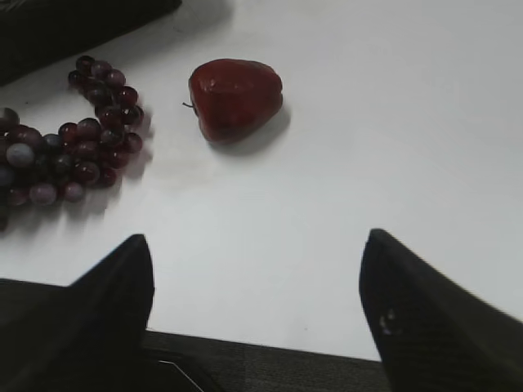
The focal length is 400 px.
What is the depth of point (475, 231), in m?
0.34
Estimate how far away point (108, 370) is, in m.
0.09
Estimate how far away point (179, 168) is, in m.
0.37
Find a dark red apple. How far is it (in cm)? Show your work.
Pixel: (237, 97)
Edge pixels: (194, 110), (281, 82)
Size in pixels = sqrt((281 - 194)**2 + (110 - 82)**2) = 91 px
Physical size ~ 7.8 cm
Distance = focal length * physical size / size in pixels = 400 * 7.8 / 91 = 34.3 cm
